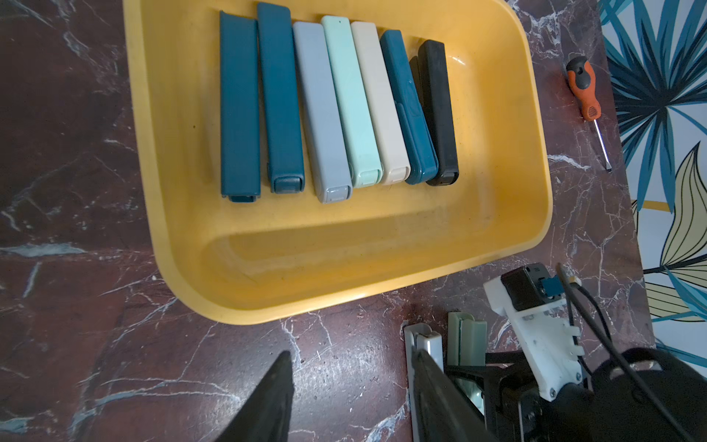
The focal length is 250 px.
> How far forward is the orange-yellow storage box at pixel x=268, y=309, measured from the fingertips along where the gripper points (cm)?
4.8 cm more.
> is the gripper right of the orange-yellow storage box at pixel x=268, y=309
yes
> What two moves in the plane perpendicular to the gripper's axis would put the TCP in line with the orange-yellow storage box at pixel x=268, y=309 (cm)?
It's 5.0 cm to the left and 2.4 cm down.
